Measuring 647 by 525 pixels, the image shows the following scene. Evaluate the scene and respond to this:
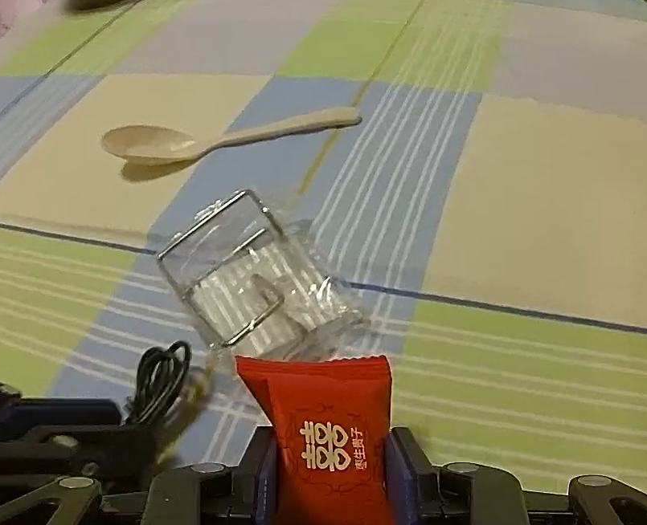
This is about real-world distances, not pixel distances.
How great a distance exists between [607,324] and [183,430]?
18.5 centimetres

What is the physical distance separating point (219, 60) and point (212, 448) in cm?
31.9

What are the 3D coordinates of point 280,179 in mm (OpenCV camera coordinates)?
(-24, -46, 333)

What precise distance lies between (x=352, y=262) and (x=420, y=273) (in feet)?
0.107

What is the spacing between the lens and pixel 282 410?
144 mm

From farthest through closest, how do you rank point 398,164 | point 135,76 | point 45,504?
1. point 135,76
2. point 398,164
3. point 45,504

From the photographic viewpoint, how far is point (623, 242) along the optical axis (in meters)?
0.273

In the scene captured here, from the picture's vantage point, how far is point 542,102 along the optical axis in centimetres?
36.3

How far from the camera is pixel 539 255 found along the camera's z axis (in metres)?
0.274

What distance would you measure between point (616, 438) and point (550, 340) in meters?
0.052

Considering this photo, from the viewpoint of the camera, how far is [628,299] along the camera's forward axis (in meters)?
0.249

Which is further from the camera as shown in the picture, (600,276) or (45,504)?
(600,276)

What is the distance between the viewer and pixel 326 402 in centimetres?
14.7

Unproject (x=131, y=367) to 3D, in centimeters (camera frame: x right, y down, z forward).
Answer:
(-8.5, 4.6, 25.5)

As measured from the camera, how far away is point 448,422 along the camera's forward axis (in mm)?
221

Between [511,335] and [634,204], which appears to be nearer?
[511,335]

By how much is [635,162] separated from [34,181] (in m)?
0.375

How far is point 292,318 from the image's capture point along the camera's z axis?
262 millimetres

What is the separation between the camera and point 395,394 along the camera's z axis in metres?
0.232

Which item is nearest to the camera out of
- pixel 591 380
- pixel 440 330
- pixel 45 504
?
pixel 45 504

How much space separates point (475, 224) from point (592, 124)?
0.412 ft

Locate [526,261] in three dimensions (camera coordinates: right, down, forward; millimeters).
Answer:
(95, -1, 273)

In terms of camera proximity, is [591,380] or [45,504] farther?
[591,380]
